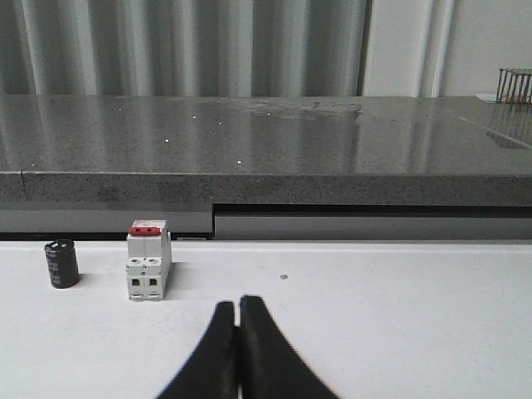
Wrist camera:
Can u tell how long the cylinder located at (x=62, y=263) is
(in cm)

5.3

Tell me the distance between the cylinder located at (x=62, y=263) and the breaker located at (x=147, y=259). (in cm)

9.5

Give me the longest visible dimension of the breaker located at (x=147, y=259). (in cm)

8.3

Please report the distance between the lens and the breaker located at (x=147, y=259). (in cm)

46.3

